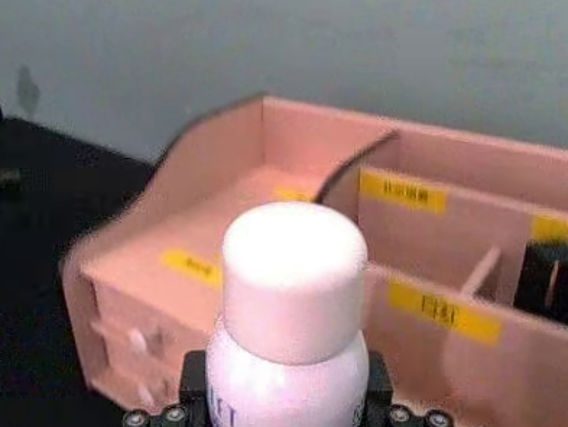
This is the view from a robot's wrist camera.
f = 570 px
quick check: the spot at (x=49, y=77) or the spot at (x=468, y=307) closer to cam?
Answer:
the spot at (x=468, y=307)
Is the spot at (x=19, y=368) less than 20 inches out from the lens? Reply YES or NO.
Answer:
YES.
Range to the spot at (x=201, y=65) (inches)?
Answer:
It's 21.9 inches away.
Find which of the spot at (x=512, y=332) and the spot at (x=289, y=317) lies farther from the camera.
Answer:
The spot at (x=512, y=332) is more distant.
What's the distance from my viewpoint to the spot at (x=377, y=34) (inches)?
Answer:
About 16.9 inches from the camera.
